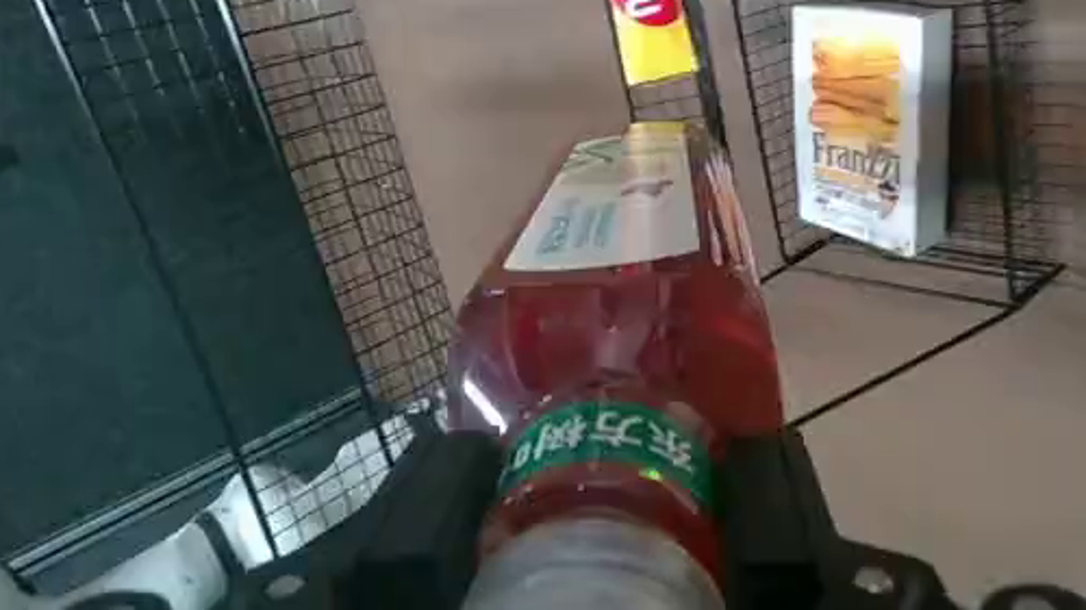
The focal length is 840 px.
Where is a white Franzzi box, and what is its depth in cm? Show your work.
Pixel: (869, 64)
Edge pixels: (865, 243), (873, 4)
Span in pixels = √((873 - 865)² + (243 - 4)²) = 239 px
True span ≈ 16.1 cm
Depth = focal length × true span / span in pixels = 840 × 16.1 / 239 = 56.6 cm
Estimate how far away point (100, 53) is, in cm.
150.6
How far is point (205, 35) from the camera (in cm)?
160.1
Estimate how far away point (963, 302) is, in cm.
59.3
